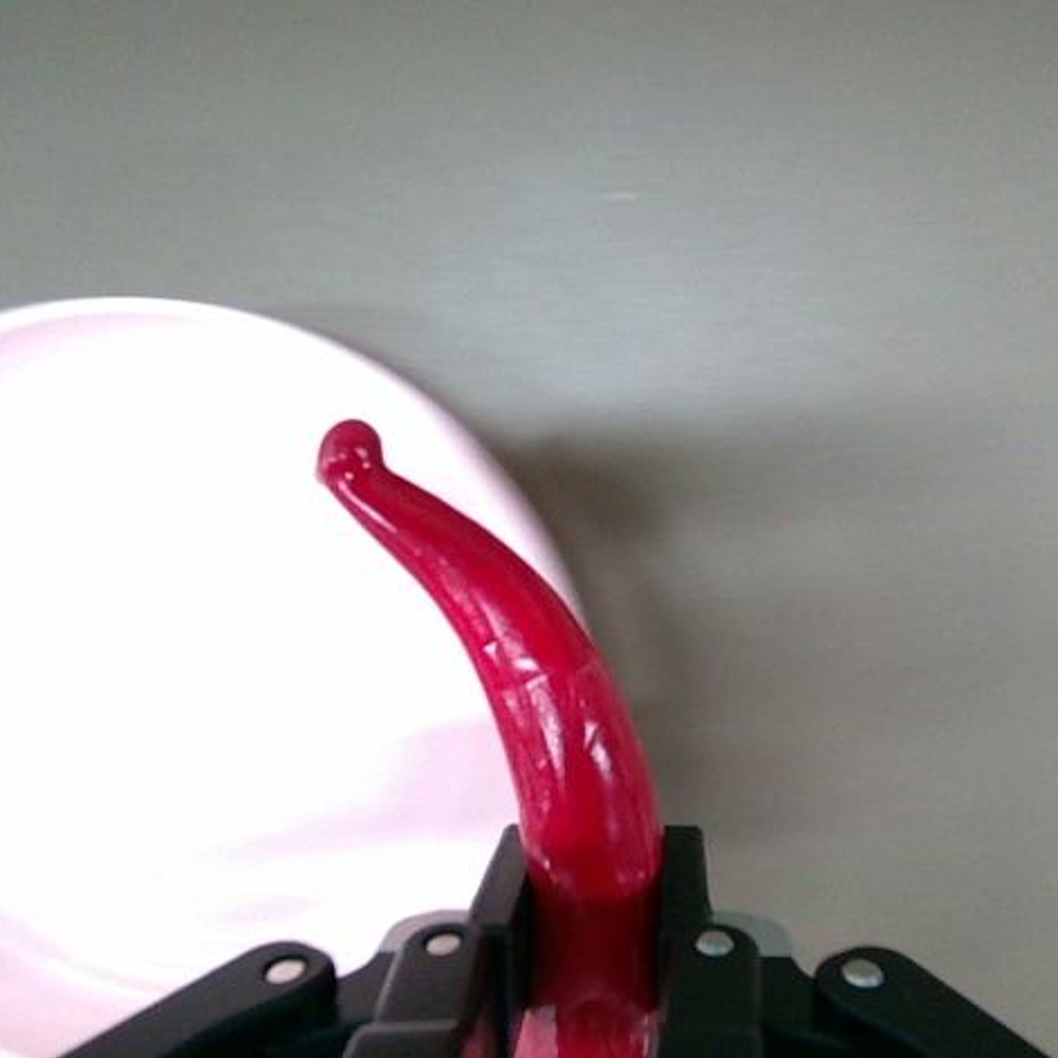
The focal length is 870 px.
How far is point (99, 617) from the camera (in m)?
0.219
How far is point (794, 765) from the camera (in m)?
0.243
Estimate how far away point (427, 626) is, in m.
0.223
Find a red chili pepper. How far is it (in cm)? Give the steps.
Pixel: (539, 698)
Opposite edges: (433, 494), (647, 1031)
Apparent size = sqrt((647 - 433)^2 + (1031 - 494)^2) = 578 px
Real size ≈ 9.0 cm
Depth = focal length * real size / apparent size = 870 * 9.0 / 578 = 13.5 cm
